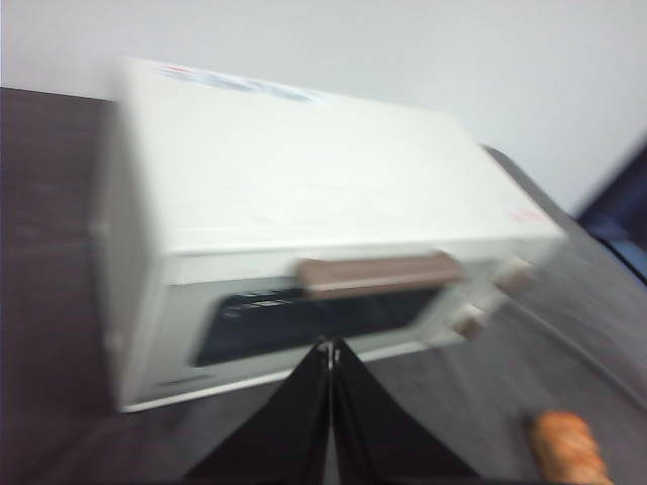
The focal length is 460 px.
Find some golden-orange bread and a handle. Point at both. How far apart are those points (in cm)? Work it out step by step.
Golden-orange bread: pixel (568, 447), depth: about 47.2 cm
Handle: pixel (380, 275), depth: about 30.0 cm
Gap across the image: about 28.3 cm
Depth gap = 47.2 - 30.0 = 17.2 cm
Total distance = sqrt(gap across the image^2 + depth gap^2) = sqrt(28.3^2 + 17.2^2) = 33.1 cm
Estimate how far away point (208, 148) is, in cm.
30.4
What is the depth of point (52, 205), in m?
0.492
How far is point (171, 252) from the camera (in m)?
0.242
